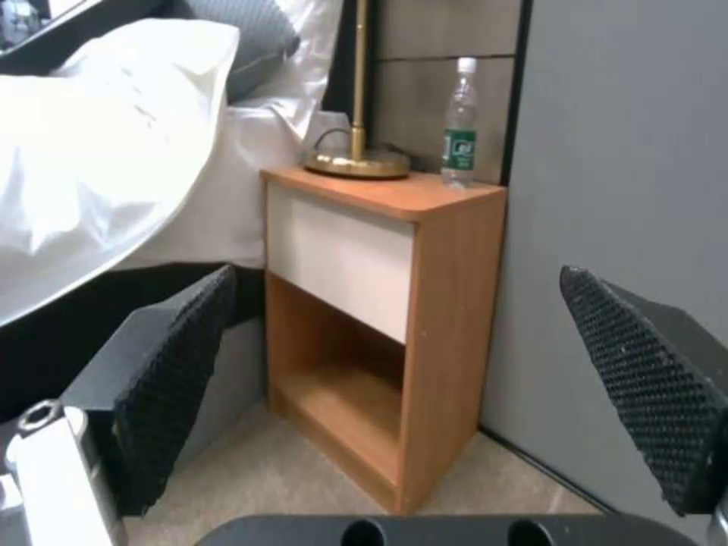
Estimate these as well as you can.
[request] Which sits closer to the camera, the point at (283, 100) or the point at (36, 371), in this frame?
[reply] The point at (36, 371), I think.
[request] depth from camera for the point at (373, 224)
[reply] The camera is 53.2 cm from the point at (373, 224).
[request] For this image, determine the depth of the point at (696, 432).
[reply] It's 7.4 cm away.
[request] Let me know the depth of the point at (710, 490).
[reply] About 7.5 cm from the camera.
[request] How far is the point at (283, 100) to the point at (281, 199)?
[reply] It's about 15.4 cm.
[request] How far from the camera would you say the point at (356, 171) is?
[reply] 63.4 cm.
